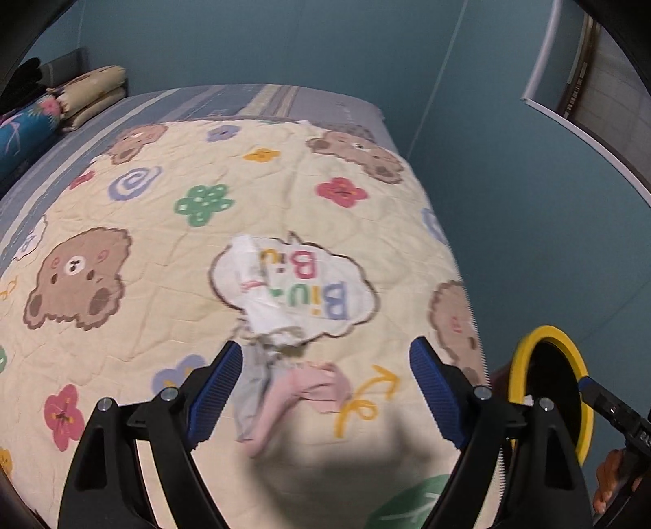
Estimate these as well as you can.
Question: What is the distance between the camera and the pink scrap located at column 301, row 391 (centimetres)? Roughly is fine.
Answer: Maybe 21 centimetres.

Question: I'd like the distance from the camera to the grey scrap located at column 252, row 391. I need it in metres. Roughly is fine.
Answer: About 0.21 metres.

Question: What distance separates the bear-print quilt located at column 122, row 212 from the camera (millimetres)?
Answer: 305 millimetres.

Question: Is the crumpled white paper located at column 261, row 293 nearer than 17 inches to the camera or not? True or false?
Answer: True

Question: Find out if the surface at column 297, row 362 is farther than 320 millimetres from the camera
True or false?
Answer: False

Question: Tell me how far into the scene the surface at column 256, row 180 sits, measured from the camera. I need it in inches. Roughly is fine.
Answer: Estimated at 15 inches.

